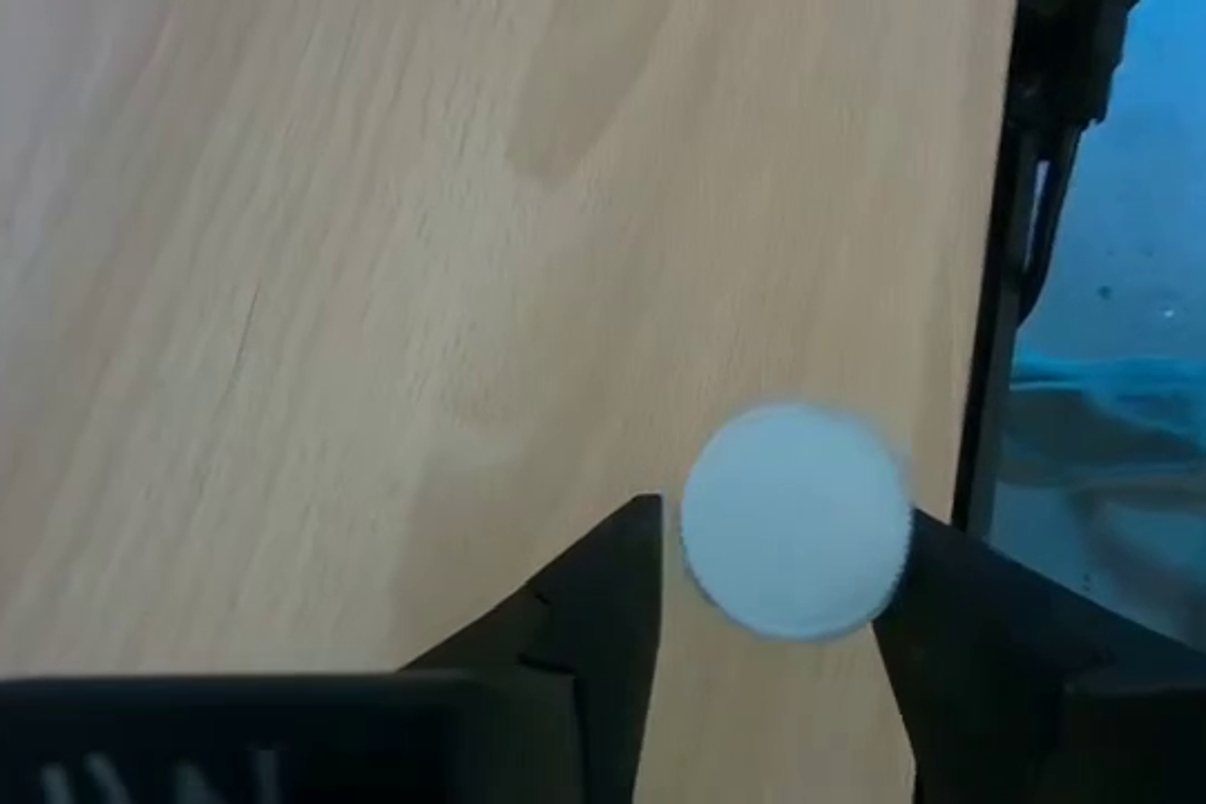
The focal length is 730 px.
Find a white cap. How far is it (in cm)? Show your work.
Location: (793, 519)
Endpoints: (769, 638), (821, 407)
Span in the image = √((821 - 769)² + (638 - 407)²) = 237 px
True span ≈ 2.8 cm
Distance from the camera = focal length · true span / span in the image = 730 · 2.8 / 237 = 8.6 cm
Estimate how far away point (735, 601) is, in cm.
8.2
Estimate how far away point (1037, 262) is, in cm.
19.6
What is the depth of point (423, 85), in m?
0.156
